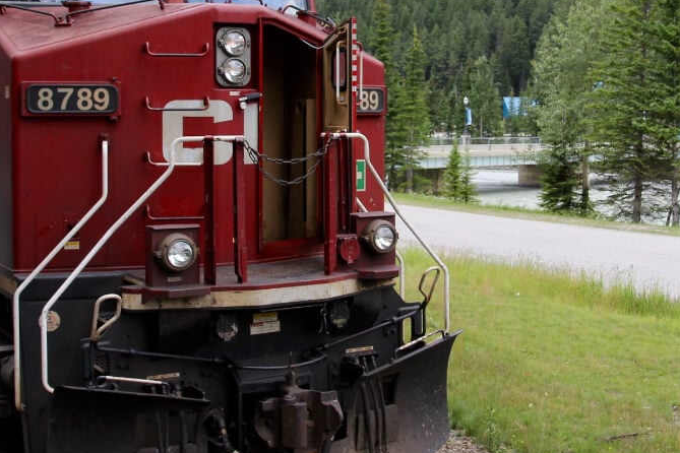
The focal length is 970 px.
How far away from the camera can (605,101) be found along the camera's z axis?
1470 inches

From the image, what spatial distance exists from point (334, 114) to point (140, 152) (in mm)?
1241

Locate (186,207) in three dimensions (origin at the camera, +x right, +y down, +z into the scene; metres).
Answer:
(-0.95, -0.12, 6.07)

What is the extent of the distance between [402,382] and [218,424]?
1288mm

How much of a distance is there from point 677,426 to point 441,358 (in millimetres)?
2857

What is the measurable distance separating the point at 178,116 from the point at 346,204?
1184mm

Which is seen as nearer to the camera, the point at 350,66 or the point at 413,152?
the point at 350,66

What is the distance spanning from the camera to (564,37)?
4360 centimetres

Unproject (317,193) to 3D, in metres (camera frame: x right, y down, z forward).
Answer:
(-0.15, -0.22, 6.55)

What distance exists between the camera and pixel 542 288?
14705mm

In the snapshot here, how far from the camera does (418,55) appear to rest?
60.0 meters

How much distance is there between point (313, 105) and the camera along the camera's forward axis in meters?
6.51

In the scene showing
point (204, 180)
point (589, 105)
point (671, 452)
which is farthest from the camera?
point (589, 105)

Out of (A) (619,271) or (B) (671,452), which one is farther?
(A) (619,271)

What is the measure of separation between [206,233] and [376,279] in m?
1.11

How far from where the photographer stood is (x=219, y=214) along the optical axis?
6.05 metres

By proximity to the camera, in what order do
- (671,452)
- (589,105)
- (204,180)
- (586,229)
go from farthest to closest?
(589,105) → (586,229) → (671,452) → (204,180)

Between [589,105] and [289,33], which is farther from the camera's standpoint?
[589,105]

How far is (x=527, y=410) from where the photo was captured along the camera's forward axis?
27.8ft

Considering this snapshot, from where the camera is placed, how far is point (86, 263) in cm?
559

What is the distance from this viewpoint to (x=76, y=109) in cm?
588

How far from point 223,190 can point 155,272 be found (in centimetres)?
95

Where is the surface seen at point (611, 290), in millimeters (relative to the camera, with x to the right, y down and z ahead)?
(4028, 959, 14277)
